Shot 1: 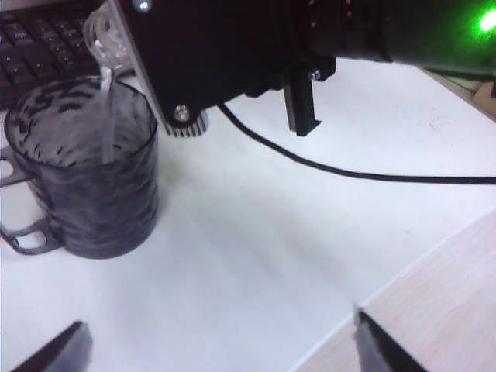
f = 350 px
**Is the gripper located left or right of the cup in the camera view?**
right

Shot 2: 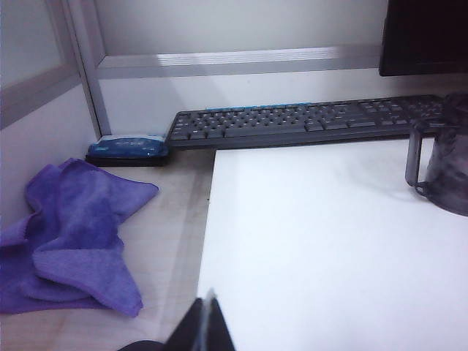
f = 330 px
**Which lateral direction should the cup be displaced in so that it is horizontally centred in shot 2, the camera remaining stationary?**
left

